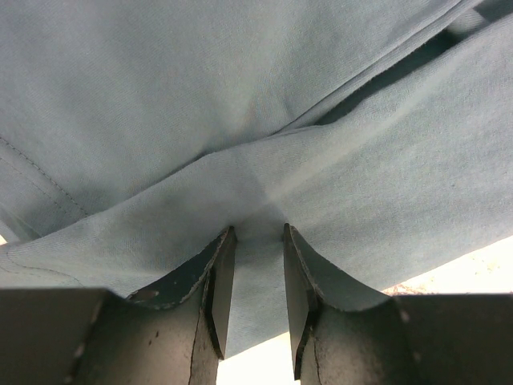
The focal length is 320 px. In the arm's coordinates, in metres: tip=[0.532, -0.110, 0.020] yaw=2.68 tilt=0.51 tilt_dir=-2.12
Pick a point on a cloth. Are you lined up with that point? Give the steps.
Cloth: pixel (164, 123)
Where the gripper would land: (257, 230)
Error right in the image ~ -0.037 m
Error up in the image ~ 0.052 m
Image right, in the arm's axes = (cos(yaw), sin(yaw)) = (cos(2.68), sin(2.68)) = (-0.895, 0.445)
Image up, in the arm's axes = (-sin(yaw), cos(yaw)) = (-0.445, -0.895)
Move = error right * image right + error up * image up = -0.037 * (-0.895, 0.445) + 0.052 * (-0.445, -0.895) = (0.010, -0.063) m
Goal = tip + move = (0.532, -0.110) + (0.010, -0.063) = (0.542, -0.173) m
Length of the move = sqrt(0.010**2 + (-0.063)**2) = 0.064 m
Lined up (within 0.02 m)? 0.064 >= 0.02, so no
